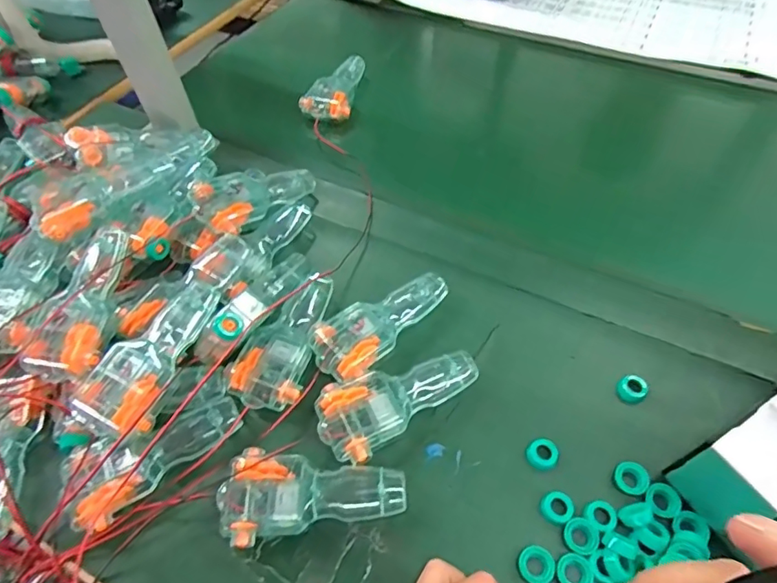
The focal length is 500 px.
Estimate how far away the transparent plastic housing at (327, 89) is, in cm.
63.1
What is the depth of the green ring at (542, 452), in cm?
36.9
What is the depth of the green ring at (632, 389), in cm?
39.5
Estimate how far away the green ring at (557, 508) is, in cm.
34.7
